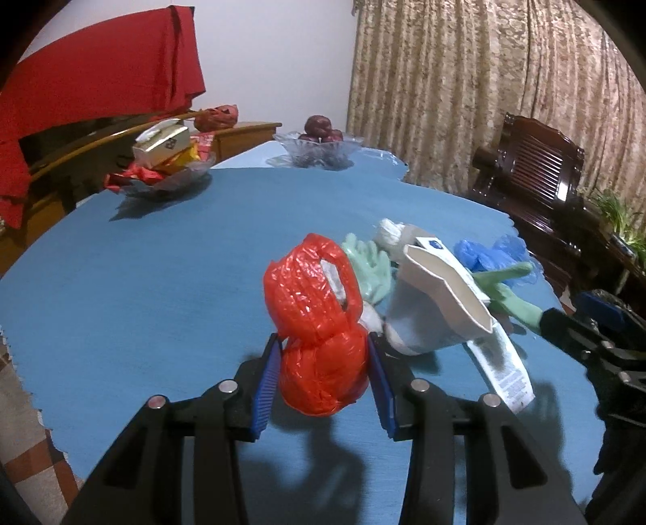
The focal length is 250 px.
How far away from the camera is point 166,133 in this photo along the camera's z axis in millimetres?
391

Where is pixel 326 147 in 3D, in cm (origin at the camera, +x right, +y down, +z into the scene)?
(1.0, -33.8, 59.5)

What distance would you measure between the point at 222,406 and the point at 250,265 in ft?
0.807

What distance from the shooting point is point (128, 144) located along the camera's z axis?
0.742m

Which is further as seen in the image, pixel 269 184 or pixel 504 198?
pixel 504 198

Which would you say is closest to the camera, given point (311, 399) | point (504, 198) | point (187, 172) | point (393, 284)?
point (311, 399)

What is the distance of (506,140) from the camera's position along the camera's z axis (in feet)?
4.021

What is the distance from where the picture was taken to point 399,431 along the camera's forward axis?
6.2 cm

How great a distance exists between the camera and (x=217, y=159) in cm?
114.2

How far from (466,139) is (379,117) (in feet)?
2.867

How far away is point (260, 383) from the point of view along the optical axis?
0.079 metres

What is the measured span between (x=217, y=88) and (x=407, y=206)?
5.189 feet

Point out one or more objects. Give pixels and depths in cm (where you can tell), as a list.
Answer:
- crumpled red plastic bag (311, 291): 10.7 cm
- dark wooden chair (529, 170)
- open white carton (440, 299): 16.0 cm
- red cloth (93, 73)
- blue tablecloth (162, 283): 26.0 cm

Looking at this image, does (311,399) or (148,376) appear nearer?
(311,399)

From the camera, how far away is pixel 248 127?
117.5cm

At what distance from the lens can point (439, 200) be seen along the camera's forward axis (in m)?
0.494

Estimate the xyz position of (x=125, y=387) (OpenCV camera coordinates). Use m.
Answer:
(-0.176, 0.101, 0.150)

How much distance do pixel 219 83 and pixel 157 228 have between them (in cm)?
149.0
